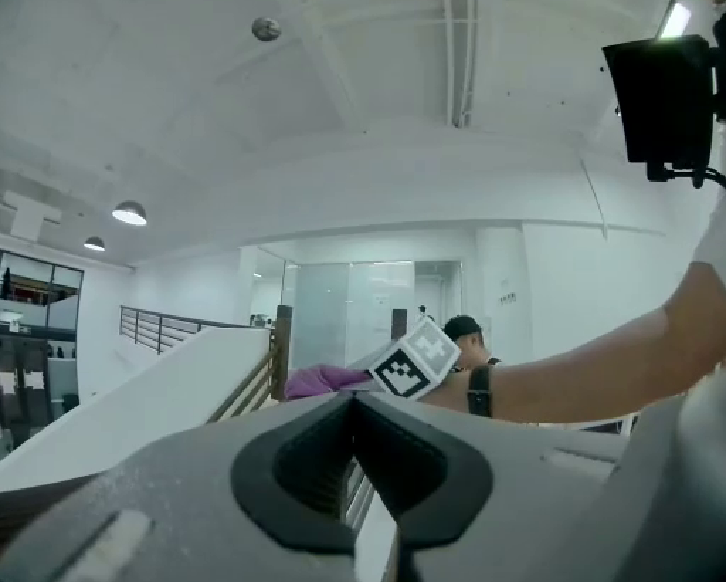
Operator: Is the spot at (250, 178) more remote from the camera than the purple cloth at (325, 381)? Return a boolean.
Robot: True
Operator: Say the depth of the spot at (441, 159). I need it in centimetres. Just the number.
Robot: 204.6
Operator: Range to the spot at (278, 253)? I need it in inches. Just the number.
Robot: 150.6
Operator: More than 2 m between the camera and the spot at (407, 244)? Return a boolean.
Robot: True
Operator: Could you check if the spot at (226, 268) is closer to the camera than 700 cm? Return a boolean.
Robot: True
